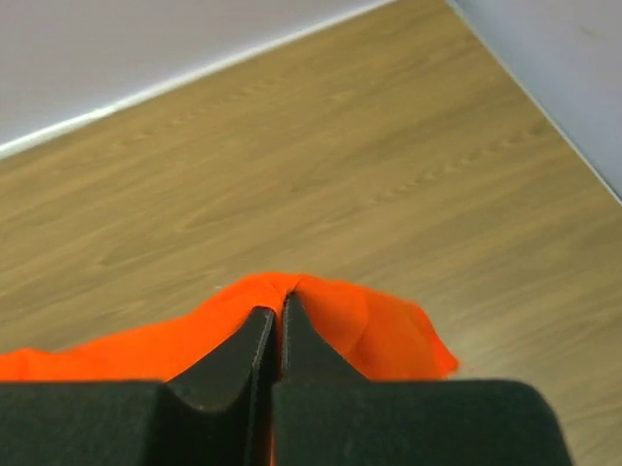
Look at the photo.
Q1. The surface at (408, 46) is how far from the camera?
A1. The surface at (408, 46) sits about 63.0cm away.

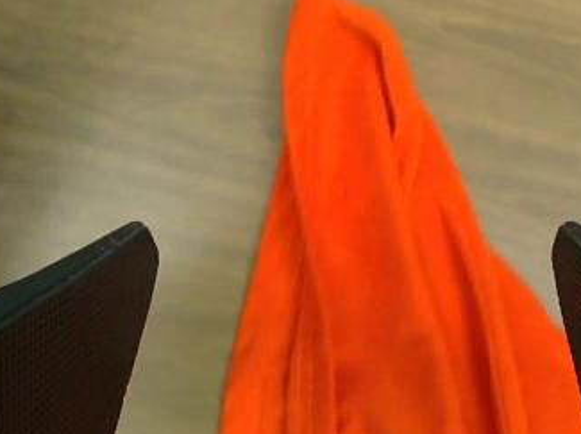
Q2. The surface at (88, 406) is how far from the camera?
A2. The surface at (88, 406) sits about 12.4cm away.

